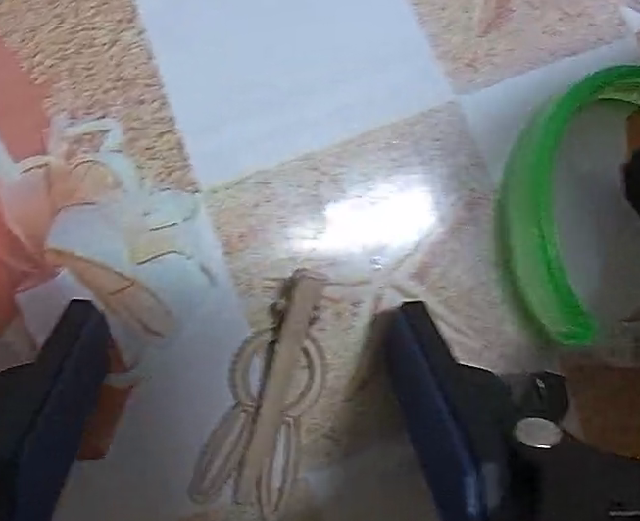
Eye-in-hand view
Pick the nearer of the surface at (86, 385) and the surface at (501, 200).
the surface at (86, 385)

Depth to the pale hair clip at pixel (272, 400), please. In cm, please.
about 12.8 cm

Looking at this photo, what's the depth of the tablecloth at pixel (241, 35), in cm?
about 13.4 cm

